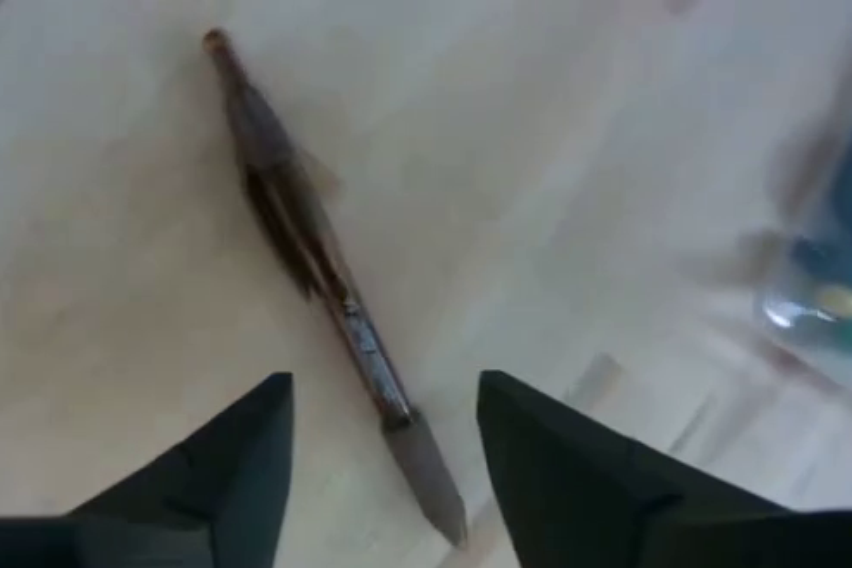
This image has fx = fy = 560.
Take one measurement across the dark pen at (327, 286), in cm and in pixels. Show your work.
Physical span ≈ 14.6 cm
Endpoints: (204, 40), (456, 545)
Span in pixels = sqrt((456 - 204)^2 + (545 - 40)^2) = 564 px
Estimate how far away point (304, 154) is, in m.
0.132
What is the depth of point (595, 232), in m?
0.155
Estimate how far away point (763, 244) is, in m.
0.170
